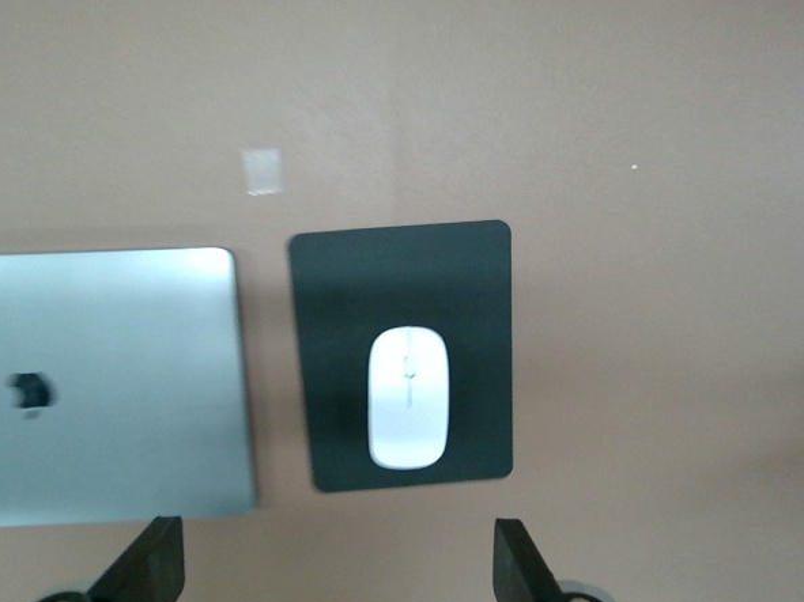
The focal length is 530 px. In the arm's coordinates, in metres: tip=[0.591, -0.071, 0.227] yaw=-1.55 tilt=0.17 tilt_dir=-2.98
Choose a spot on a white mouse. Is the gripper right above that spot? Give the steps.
White mouse: at (410, 383)
Going straight down, the gripper lands at: (351, 334)
Offset right in the picture: about 0.043 m
Offset up in the picture: about -0.038 m
Picture right, in the arm's axes = (cos(yaw), sin(yaw)) = (cos(-1.55), sin(-1.55)) = (0.021, -1.000)
Picture up, in the arm's axes = (-sin(yaw), cos(yaw)) = (1.000, 0.021)
Move = offset right * picture right + offset up * picture up = 0.043 * (0.021, -1.000) + (-0.038) * (1.000, 0.021) = (-0.037, -0.044) m
Goal = tip + move = (0.591, -0.071) + (-0.037, -0.044) = (0.554, -0.115) m
Distance to move = sqrt((-0.037)^2 + (-0.044)^2) = 0.057 m
Lined up (within 0.02 m)? 0.057 >= 0.02, so no
